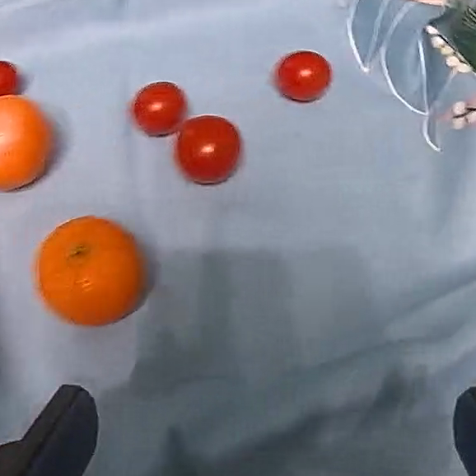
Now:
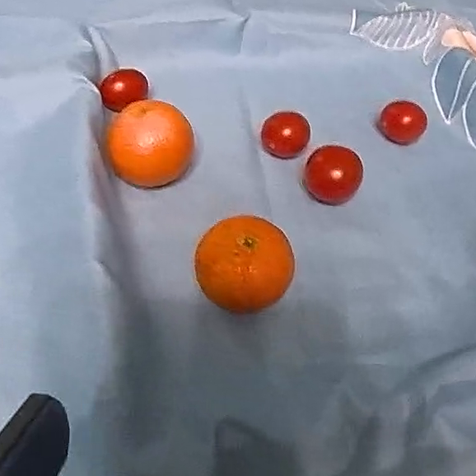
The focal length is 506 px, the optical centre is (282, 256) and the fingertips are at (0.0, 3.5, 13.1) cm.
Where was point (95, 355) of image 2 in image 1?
out of view
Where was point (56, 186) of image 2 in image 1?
out of view
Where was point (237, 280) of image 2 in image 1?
[68, 298]
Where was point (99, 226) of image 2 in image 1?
out of view
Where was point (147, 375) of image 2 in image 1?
out of view
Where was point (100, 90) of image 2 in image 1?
out of view
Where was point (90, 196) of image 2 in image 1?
out of view
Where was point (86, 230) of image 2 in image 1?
out of view
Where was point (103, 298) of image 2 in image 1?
out of view
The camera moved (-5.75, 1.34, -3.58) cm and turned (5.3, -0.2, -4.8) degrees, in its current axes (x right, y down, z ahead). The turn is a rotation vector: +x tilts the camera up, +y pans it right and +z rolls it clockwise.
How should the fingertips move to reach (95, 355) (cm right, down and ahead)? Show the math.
In image 1: out of view, so can't triangulate
Estimated depth ~ 17.3 cm
Right of the camera ~ -6.8 cm
Down from the camera ~ 3.6 cm
From the fingertips = (right, down, depth) - fingertips = (-6.8, 3.6, 17.3) - (0.0, 3.5, 13.1) = (-6.8, 0.1, 4.2) cm
Would closing now pinch that exact spot? no
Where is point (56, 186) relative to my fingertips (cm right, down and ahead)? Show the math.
In image 1: out of view, so can't triangulate
Estimated depth ~ 22.3 cm
Right of the camera ~ -10.8 cm
Down from the camera ~ -3.3 cm
From the fingertips = (right, down, depth) - fingertips = (-10.8, -3.3, 22.3) - (0.0, 3.5, 13.1) = (-10.8, -6.8, 9.2) cm
Would closing now pinch that exact spot? no
